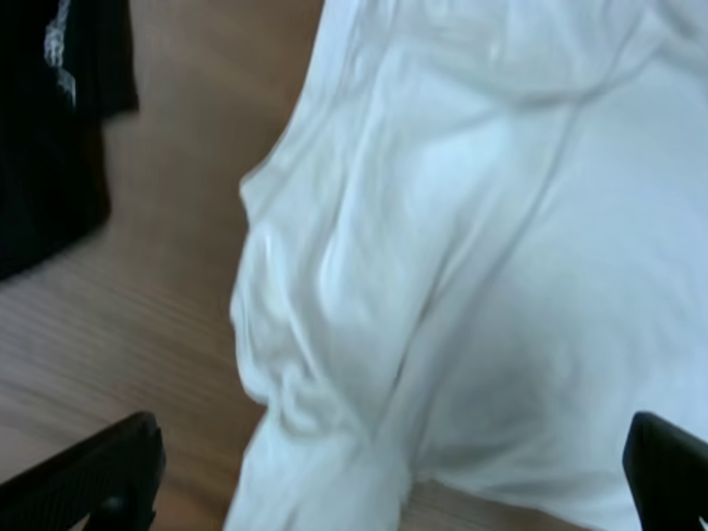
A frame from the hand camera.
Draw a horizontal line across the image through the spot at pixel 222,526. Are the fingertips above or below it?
Above

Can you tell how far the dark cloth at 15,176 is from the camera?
23.4 cm

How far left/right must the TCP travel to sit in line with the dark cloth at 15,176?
Left 18.9 cm

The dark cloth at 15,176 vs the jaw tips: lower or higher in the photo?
Higher

